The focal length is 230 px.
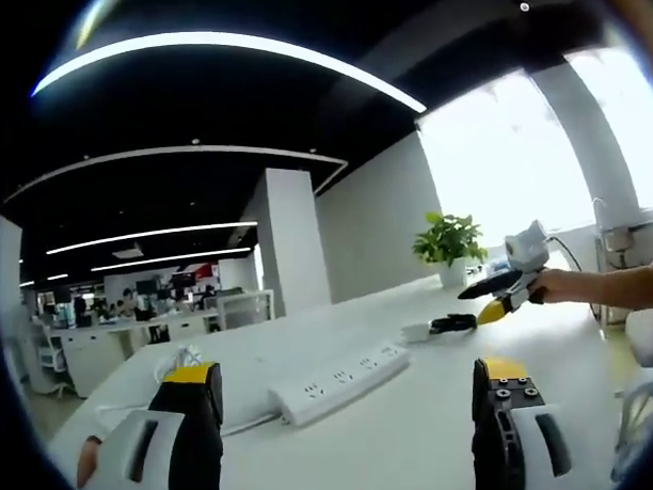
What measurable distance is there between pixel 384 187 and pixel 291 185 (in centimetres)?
130.9

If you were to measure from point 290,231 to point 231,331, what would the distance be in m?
2.21

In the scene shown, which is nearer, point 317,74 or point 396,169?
point 317,74

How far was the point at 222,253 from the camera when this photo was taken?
5.46 meters

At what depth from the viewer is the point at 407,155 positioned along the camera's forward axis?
263.6 cm

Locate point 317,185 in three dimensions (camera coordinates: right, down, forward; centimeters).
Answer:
(-17.6, -110.7, 408.9)

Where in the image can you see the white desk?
(417, 451)

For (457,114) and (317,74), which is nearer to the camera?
(317,74)

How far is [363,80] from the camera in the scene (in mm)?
1615

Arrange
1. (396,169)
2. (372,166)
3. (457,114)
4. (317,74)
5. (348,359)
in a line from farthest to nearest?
(372,166) > (396,169) > (457,114) > (317,74) > (348,359)

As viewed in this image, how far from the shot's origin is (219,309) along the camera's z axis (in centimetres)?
139.0

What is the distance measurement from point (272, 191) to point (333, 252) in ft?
5.33

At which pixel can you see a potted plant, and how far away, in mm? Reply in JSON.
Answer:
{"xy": [449, 246], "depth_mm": 888}

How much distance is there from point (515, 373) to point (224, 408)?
1.103ft

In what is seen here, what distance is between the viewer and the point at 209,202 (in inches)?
144.52

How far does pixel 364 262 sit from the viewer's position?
3412 millimetres

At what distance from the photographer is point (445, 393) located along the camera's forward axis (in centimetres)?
18.9

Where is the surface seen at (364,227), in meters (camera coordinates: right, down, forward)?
(0.570, -0.260, 3.377)

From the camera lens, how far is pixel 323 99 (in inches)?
81.69

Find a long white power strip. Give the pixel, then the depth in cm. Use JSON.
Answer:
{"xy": [339, 381], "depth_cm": 24.0}

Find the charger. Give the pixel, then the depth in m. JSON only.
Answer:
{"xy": [439, 325], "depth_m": 0.372}
